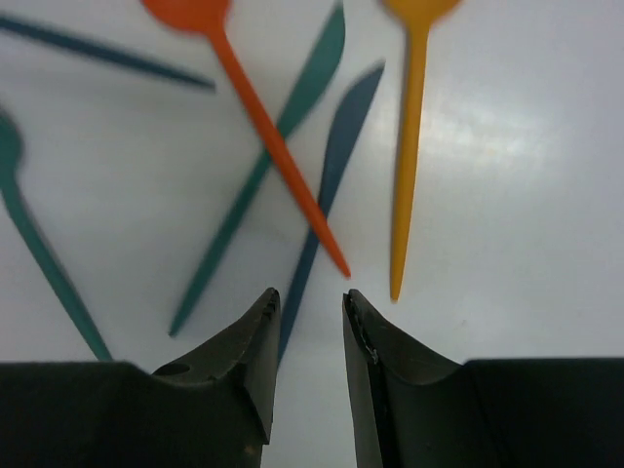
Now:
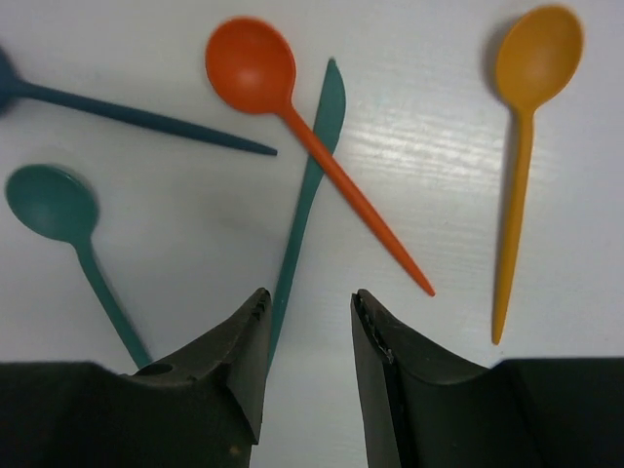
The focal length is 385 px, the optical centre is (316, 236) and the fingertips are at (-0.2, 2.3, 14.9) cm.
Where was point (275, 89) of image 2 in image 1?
[207, 3]
